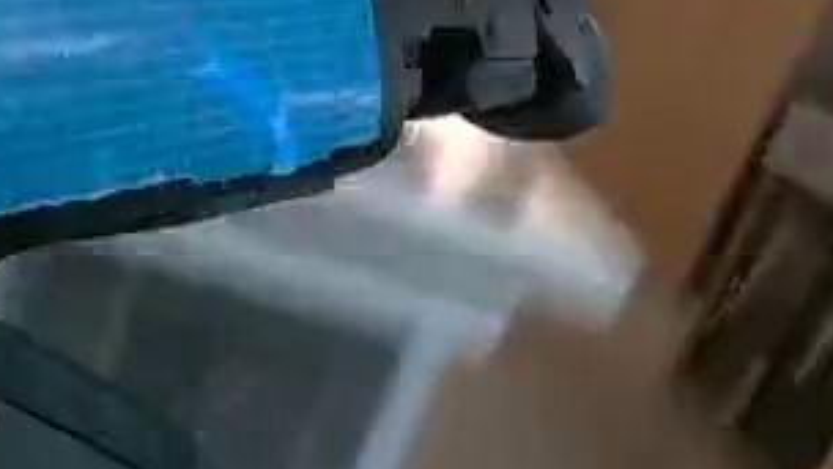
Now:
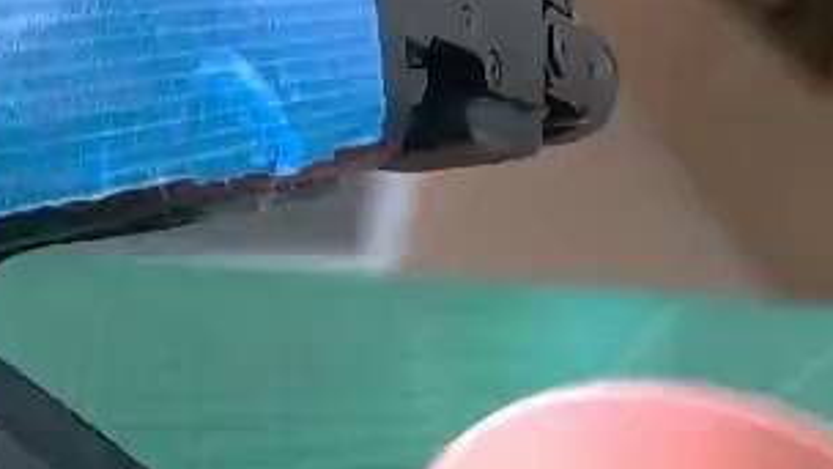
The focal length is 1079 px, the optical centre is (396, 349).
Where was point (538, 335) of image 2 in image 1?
out of view
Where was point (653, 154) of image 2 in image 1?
out of view
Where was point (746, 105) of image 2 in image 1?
out of view
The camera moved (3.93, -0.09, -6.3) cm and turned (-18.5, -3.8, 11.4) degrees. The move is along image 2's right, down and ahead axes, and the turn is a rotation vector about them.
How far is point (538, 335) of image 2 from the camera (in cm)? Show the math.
Match in image 1: out of view, so can't triangulate
Depth ≈ 53.8 cm
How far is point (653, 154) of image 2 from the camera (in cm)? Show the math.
Match in image 1: out of view, so can't triangulate
Depth ≈ 216.1 cm
